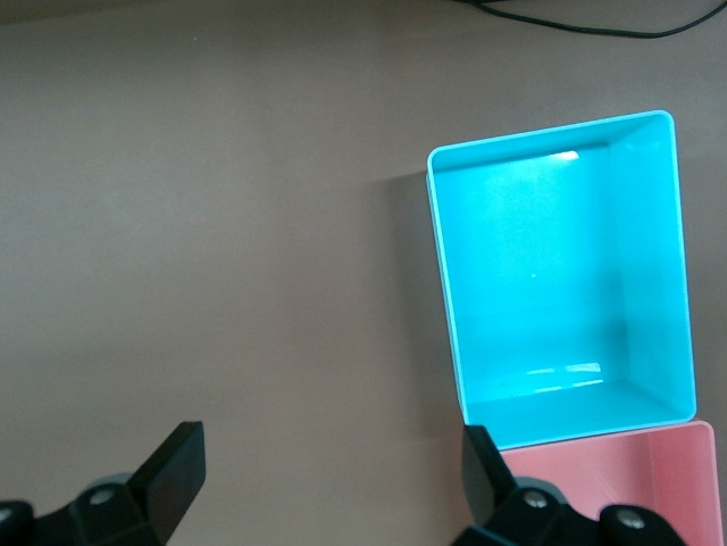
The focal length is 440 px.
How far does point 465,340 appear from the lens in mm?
560

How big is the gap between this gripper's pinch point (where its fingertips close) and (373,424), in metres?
0.429

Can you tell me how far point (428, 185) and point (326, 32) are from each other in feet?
0.751

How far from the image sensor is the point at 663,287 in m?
0.479

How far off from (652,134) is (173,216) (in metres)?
0.554

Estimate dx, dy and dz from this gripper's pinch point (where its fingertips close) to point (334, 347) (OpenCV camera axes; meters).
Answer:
(-0.030, 0.033, 0.396)

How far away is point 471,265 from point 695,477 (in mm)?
349

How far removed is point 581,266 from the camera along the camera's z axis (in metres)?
0.548

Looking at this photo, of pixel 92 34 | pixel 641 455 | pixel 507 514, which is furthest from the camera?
pixel 641 455

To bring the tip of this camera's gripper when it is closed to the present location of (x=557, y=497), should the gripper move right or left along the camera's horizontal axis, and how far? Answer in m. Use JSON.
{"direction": "right", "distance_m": 0.057}

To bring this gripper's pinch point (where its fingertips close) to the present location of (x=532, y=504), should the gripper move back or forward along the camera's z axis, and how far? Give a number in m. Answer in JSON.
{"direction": "back", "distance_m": 0.062}

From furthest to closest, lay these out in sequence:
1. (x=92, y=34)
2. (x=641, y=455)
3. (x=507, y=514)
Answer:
(x=641, y=455)
(x=92, y=34)
(x=507, y=514)

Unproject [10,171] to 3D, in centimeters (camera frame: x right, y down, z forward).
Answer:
(-44.2, -12.9, 54.1)

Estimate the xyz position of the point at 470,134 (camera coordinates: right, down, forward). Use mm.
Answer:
(126, -169, 531)

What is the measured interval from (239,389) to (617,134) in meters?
0.552

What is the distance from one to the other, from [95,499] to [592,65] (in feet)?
2.022

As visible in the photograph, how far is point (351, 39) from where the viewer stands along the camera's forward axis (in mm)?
520

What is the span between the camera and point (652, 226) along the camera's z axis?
1.586 feet

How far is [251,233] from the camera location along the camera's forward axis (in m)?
0.546

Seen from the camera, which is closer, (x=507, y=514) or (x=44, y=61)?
(x=507, y=514)

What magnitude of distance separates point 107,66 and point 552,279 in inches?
23.82

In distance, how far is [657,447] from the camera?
553 millimetres

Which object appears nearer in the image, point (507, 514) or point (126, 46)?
point (507, 514)

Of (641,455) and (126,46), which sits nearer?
(126,46)

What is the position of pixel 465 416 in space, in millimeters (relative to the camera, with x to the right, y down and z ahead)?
(110, 157, 486)

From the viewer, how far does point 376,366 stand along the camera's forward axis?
0.562 meters

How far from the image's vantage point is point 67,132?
21.08 inches
